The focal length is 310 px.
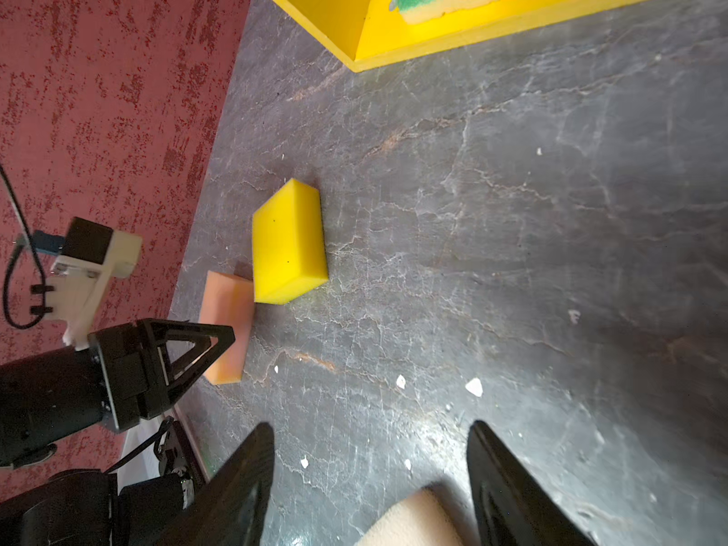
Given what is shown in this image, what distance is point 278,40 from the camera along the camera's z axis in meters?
0.389

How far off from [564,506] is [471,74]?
0.221 m

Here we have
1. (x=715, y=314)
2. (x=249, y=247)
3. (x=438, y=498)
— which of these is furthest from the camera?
(x=249, y=247)

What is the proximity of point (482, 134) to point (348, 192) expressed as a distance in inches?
4.46

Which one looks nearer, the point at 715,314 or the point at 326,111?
the point at 715,314

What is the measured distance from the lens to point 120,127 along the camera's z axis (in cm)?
46.5

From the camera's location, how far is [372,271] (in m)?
0.227

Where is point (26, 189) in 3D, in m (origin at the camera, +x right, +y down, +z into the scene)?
(-0.463, -0.108, 0.419)

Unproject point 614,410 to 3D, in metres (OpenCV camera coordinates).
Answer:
(0.103, 0.053, 0.127)

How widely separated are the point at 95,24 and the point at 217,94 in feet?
0.548

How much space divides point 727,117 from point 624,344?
9.0 centimetres

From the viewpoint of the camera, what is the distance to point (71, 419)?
8.09 inches

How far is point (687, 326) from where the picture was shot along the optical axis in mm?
116

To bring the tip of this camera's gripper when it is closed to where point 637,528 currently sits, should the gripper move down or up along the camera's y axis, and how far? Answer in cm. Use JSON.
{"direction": "down", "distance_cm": 4.3}

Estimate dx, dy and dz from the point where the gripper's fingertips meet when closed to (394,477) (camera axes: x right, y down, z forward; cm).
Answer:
(1.9, 7.0, 9.7)

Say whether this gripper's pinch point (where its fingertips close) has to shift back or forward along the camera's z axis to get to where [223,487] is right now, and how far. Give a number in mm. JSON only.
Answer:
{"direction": "back", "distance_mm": 26}

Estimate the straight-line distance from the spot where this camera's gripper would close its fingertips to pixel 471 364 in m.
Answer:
0.094

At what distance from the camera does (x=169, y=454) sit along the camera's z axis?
39.8 cm

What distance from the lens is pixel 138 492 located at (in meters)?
0.317

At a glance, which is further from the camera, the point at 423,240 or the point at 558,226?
the point at 423,240

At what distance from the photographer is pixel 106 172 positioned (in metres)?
0.470

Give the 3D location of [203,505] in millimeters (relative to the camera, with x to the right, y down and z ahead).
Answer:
(-34, 46, 66)

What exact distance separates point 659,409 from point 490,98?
0.539 ft

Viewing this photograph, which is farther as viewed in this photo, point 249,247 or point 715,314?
point 249,247

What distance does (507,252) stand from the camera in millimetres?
164

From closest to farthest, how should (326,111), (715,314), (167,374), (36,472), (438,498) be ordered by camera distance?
(715,314)
(438,498)
(167,374)
(326,111)
(36,472)

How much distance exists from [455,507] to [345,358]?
0.355 ft
